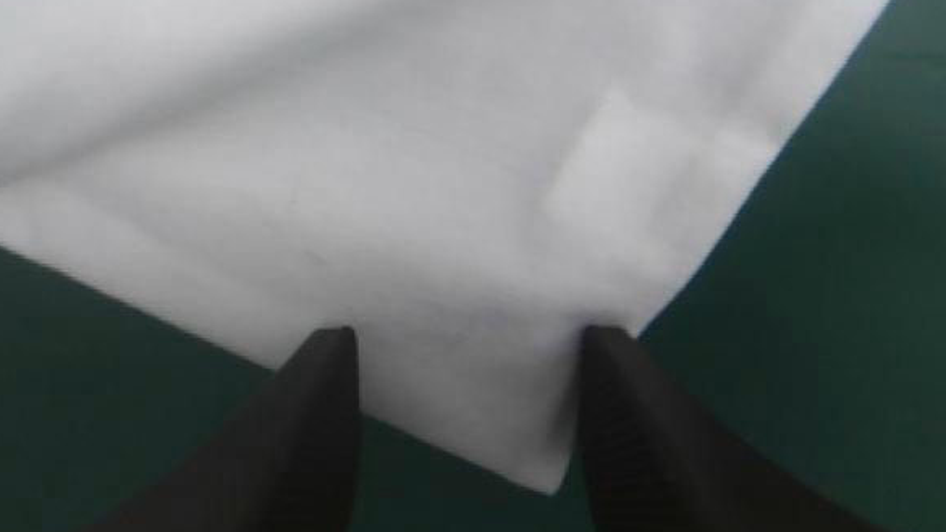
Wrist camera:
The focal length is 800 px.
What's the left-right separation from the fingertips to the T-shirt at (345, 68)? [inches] Maybe 0.7 inches left.
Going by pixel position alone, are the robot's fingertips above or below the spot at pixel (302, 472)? In the picture, the robot's fingertips are above the spot at pixel (302, 472).
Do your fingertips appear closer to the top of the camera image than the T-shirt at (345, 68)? No.
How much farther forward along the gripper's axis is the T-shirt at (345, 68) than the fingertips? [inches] It's 0.8 inches.
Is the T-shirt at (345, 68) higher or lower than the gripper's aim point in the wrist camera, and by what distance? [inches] It's 1.8 inches up.
